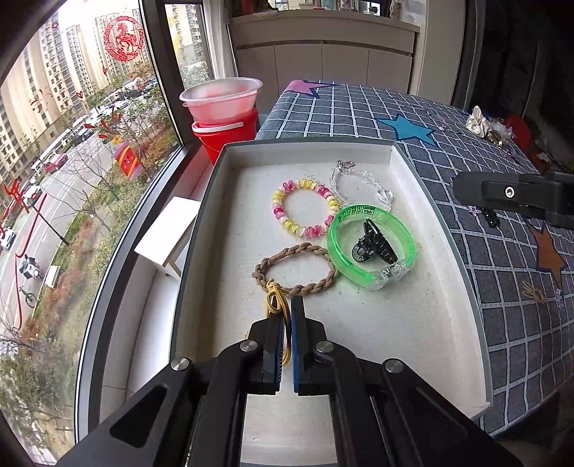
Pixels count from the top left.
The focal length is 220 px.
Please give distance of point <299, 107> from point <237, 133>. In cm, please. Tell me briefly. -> The estimated distance from point <237, 133> to point <299, 107> is 63.4 centimetres.
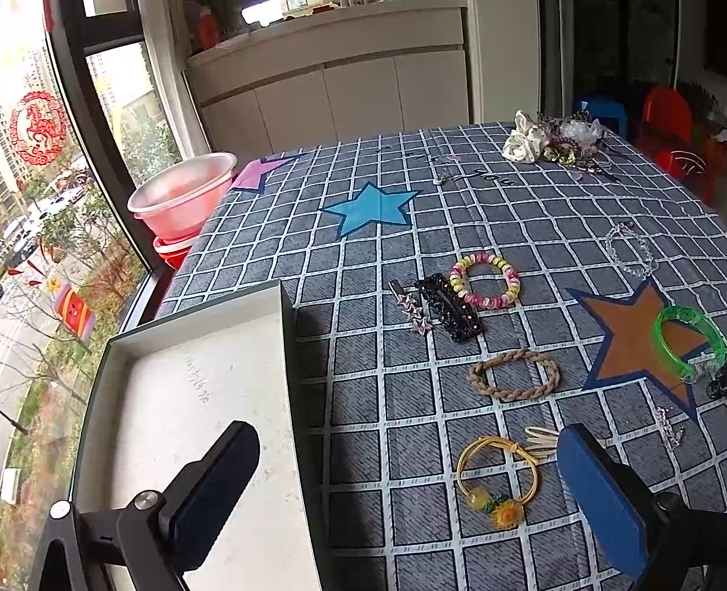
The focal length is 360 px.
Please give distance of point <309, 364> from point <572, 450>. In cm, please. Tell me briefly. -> The estimated distance from point <572, 450> to point <309, 364> is 22.0 centimetres.
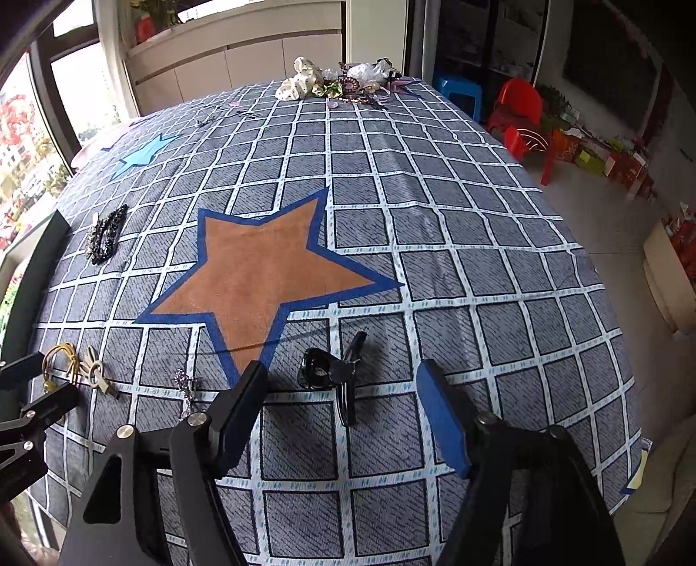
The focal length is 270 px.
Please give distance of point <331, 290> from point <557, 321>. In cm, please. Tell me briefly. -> The estimated distance from point <557, 321> to point <331, 290> is 14.9 centimetres.
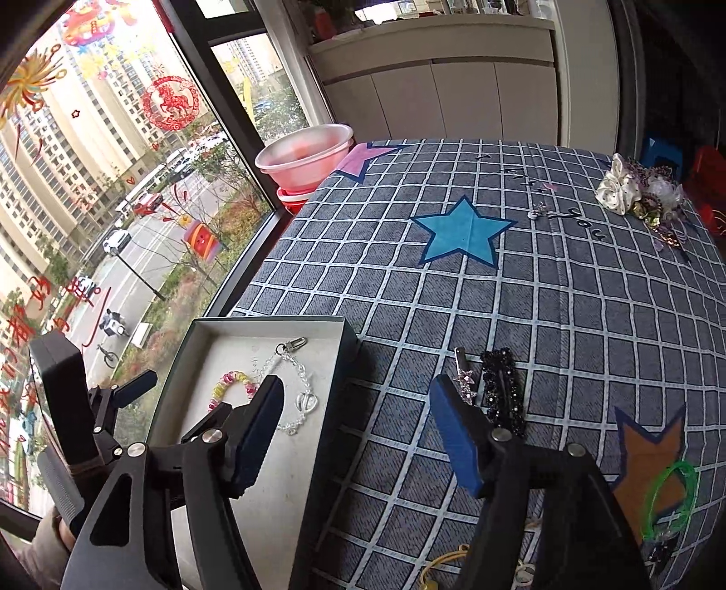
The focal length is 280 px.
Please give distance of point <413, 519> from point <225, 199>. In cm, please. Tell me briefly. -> The estimated distance from point <225, 199> to point <413, 519> is 116.6 centimetres.
